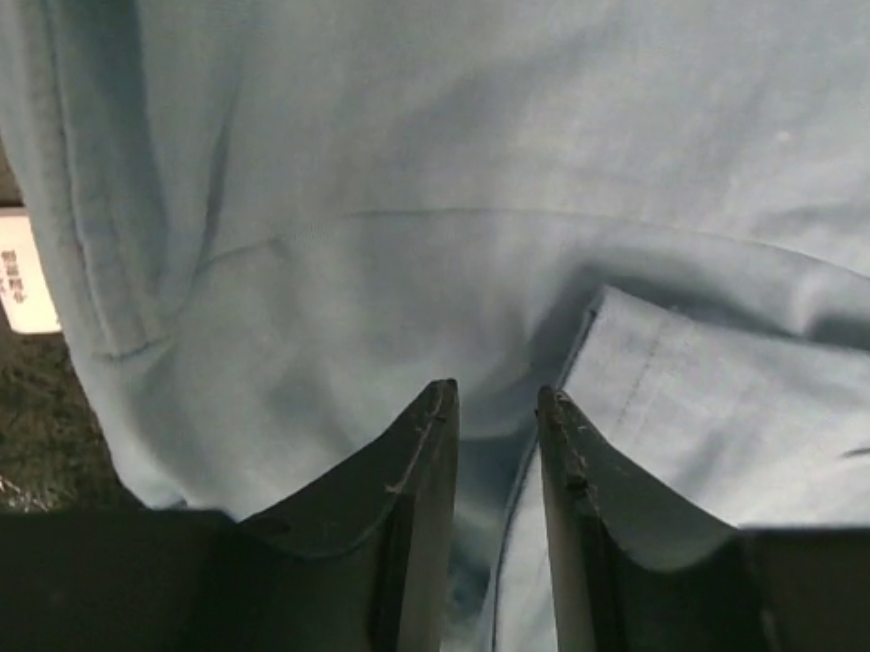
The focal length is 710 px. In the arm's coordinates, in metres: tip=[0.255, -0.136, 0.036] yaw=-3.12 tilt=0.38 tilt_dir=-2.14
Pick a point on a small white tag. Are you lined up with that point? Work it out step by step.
Small white tag: at (2, 227)
Going straight down, the gripper lands at: (481, 351)
Offset right in the image ≈ -0.092 m
Offset up in the image ≈ 0.036 m
Image right, in the arm's axes = (cos(yaw), sin(yaw)) = (cos(-3.12), sin(-3.12)) = (-1.000, -0.022)
Image up, in the arm's axes = (-sin(yaw), cos(yaw)) = (0.022, -1.000)
Move = offset right × image right + offset up × image up = -0.092 × (-1.000, -0.022) + 0.036 × (0.022, -1.000) = (0.093, -0.034) m
Goal = tip + move = (0.255, -0.136) + (0.093, -0.034) = (0.348, -0.170) m
Length of the move = √(0.093² + (-0.034)²) = 0.099 m
Lined up (within 0.02 m)? 0.099 ≥ 0.02, so no
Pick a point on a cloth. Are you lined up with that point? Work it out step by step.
Cloth: at (346, 131)
Going straight down, the gripper lands at: (481, 351)
Offset right in the image ≈ -0.026 m
Offset up in the image ≈ 0.052 m
Image right, in the arm's axes = (cos(yaw), sin(yaw)) = (cos(-3.12), sin(-3.12)) = (-1.000, -0.022)
Image up, in the arm's axes = (-sin(yaw), cos(yaw)) = (0.022, -1.000)
Move = offset right × image right + offset up × image up = -0.026 × (-1.000, -0.022) + 0.052 × (0.022, -1.000) = (0.027, -0.051) m
Goal = tip + move = (0.255, -0.136) + (0.027, -0.051) = (0.282, -0.187) m
Length of the move = √(0.027² + (-0.051)²) = 0.058 m
Lined up (within 0.02 m)? 0.058 ≥ 0.02, so no
